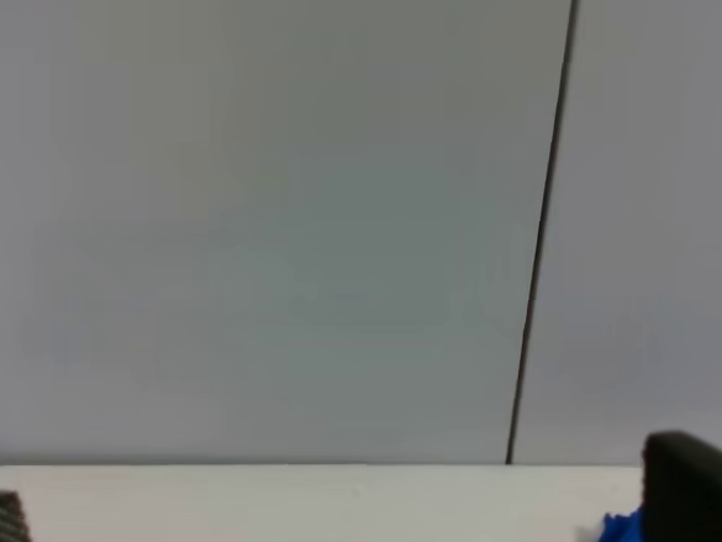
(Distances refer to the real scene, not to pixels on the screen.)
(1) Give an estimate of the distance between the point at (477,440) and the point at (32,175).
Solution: approximately 36.3 centimetres
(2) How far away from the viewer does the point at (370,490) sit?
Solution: approximately 53.8 centimetres
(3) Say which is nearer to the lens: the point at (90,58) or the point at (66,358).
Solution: the point at (90,58)
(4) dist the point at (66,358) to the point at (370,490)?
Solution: approximately 23.3 centimetres
